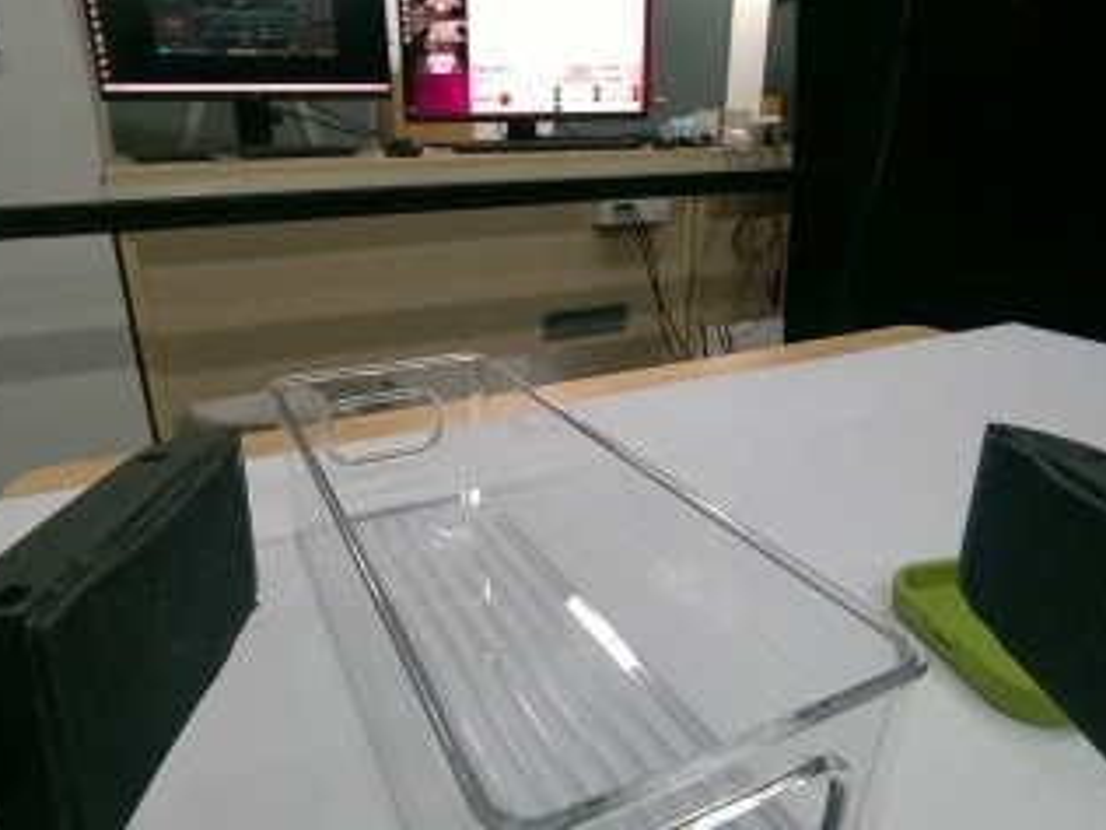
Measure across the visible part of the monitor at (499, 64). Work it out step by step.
Physical size ≈ 60.5 cm
Endpoints: (404, 64), (649, 64)
Size in the image = 649 − 404 = 245 px
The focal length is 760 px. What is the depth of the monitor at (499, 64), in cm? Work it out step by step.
Distance from the camera = focal length × physical size ÷ size in the image = 760 × 60.5 ÷ 245 = 187.7 cm
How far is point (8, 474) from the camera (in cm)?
129.3
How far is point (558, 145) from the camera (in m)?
1.86
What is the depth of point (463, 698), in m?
0.25
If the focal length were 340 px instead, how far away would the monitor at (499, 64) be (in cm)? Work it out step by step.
Distance from the camera = focal length × physical size ÷ size in the image = 340 × 60.5 ÷ 245 = 84.0 cm
